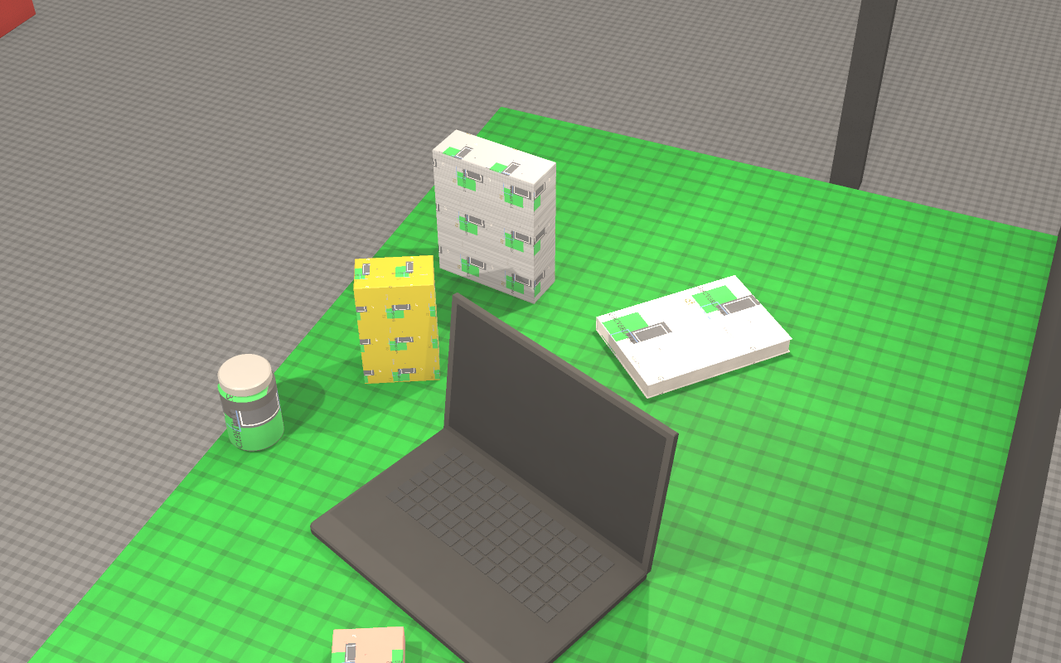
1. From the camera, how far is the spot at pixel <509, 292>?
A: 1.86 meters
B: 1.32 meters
A
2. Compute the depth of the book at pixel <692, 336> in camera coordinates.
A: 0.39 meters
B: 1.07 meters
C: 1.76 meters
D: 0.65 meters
C
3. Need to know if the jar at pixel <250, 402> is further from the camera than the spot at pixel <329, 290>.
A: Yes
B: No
B
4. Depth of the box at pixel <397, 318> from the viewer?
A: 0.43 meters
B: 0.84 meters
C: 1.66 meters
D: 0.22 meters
C
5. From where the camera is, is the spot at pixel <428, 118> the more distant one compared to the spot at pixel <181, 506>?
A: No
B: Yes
B
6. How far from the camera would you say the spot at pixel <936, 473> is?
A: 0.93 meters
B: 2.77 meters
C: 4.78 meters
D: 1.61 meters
D
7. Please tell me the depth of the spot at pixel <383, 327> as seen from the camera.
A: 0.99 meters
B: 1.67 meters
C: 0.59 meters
B
